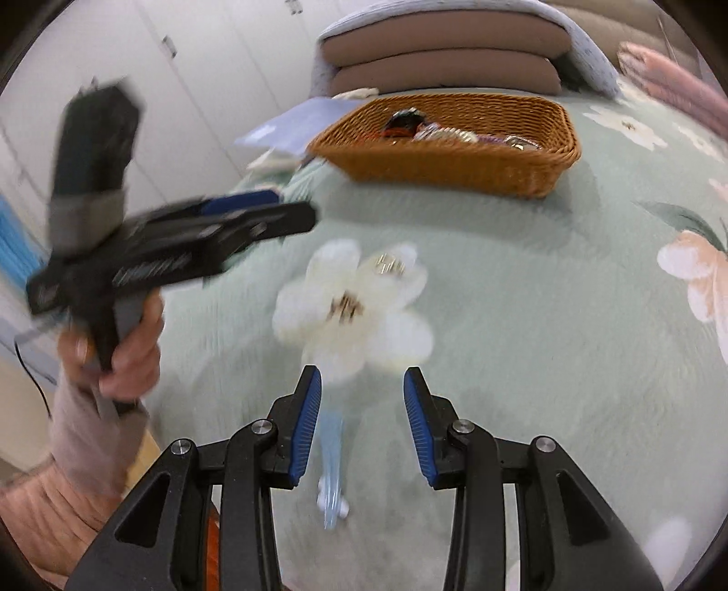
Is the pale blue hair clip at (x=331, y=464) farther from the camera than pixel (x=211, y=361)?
nope
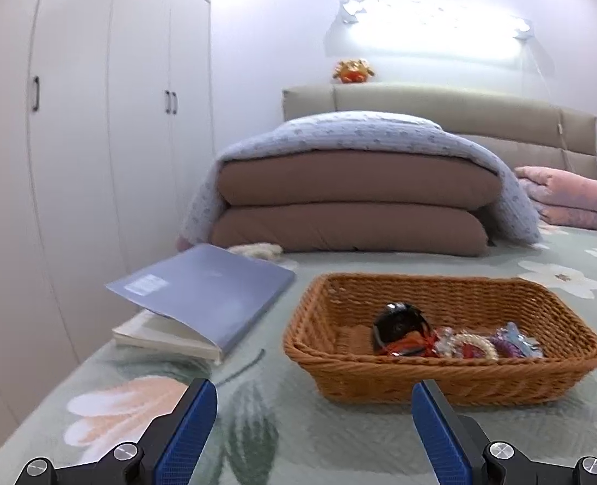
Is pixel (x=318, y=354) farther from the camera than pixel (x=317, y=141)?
nope
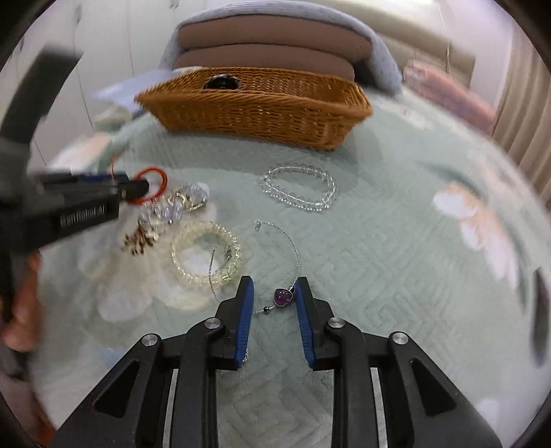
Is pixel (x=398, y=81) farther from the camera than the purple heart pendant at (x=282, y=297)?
yep
